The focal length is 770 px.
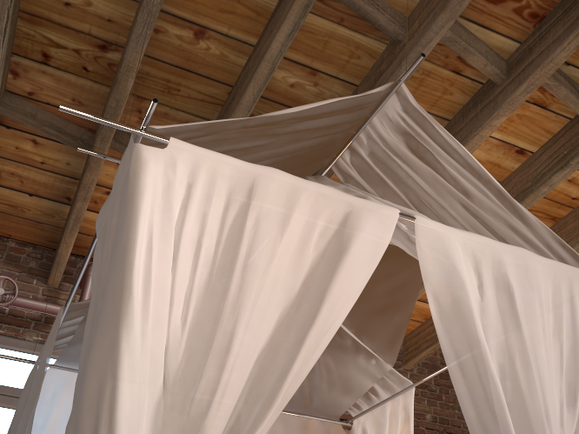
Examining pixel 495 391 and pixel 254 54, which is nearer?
pixel 495 391

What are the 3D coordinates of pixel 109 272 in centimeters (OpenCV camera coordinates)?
(-49, 15, 215)

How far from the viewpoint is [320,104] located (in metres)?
2.63

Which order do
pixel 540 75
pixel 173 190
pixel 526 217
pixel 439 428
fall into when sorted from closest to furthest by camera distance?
pixel 173 190
pixel 526 217
pixel 540 75
pixel 439 428

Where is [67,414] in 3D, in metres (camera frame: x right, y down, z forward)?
(-1.14, 1.02, 4.02)

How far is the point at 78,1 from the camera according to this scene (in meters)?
3.82

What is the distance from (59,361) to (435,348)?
3.12 m

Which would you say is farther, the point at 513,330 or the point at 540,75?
the point at 540,75

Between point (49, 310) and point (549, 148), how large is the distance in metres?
3.32

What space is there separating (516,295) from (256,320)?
3.12 ft

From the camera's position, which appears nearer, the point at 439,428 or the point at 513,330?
the point at 513,330

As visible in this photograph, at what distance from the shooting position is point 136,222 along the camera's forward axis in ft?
6.88

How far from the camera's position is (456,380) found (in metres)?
2.39

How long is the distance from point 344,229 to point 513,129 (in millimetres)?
2256

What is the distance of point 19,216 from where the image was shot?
5.42 meters

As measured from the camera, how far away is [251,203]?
7.52 ft

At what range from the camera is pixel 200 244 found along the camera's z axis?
2213mm

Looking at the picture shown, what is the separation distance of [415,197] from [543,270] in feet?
2.22

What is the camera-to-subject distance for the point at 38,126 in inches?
175

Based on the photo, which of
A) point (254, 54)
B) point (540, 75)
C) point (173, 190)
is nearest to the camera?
point (173, 190)

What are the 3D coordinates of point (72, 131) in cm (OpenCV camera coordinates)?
(-124, -48, 454)

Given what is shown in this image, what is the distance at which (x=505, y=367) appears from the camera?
8.04 ft

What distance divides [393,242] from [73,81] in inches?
78.1
